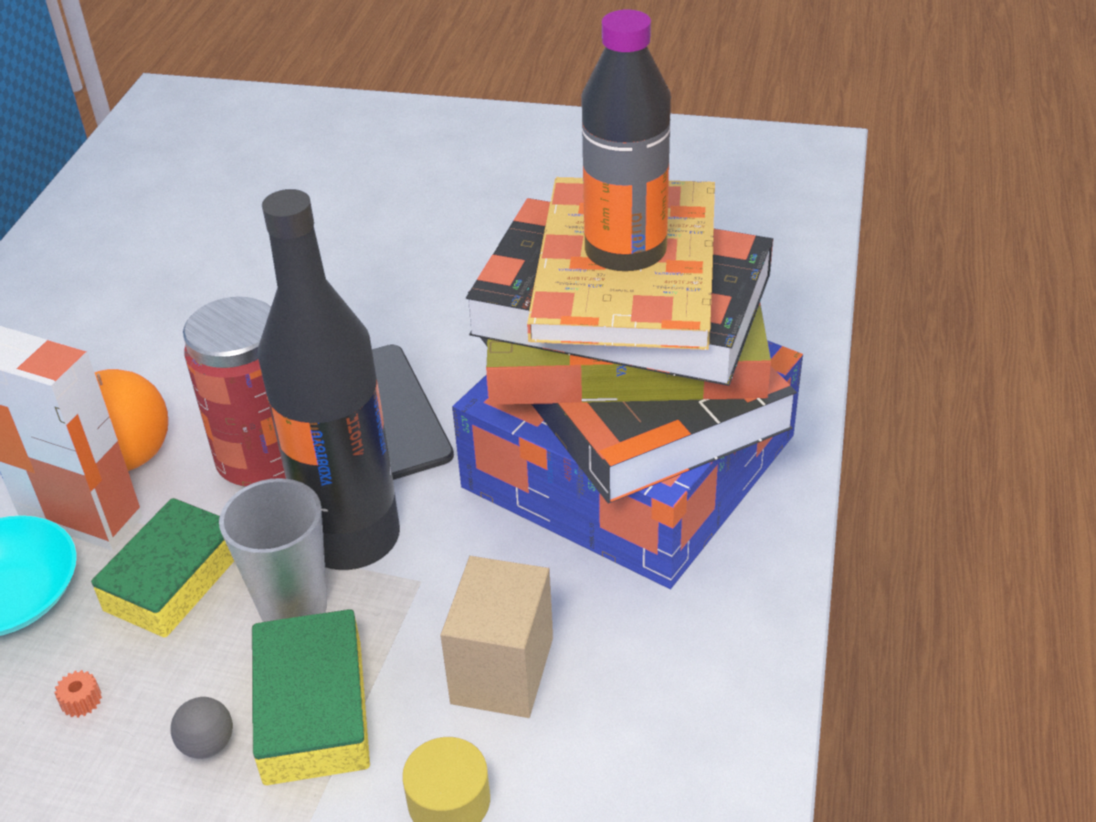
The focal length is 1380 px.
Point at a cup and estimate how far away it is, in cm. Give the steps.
Pixel: (284, 568)
Edge pixels: (264, 481), (285, 617)
Apparent size = sqrt((285 - 264)^2 + (617 - 481)^2) = 138 px
Real size: about 9.6 cm
Depth = focal length * real size / apparent size = 1380 * 9.6 / 138 = 96.0 cm
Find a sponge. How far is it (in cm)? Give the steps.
Pixel: (308, 698)
Edge pixels: (300, 616), (313, 778)
Apparent size = sqrt((313 - 300)^2 + (778 - 616)^2) = 163 px
Real size: about 11.2 cm
Depth = focal length * real size / apparent size = 1380 * 11.2 / 163 = 94.8 cm
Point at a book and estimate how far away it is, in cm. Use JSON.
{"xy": [626, 298], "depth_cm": 91.9}
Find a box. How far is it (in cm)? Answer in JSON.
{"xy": [61, 442], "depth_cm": 97.6}
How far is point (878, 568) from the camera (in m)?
1.806
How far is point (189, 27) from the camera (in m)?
3.007
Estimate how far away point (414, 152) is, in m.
1.451
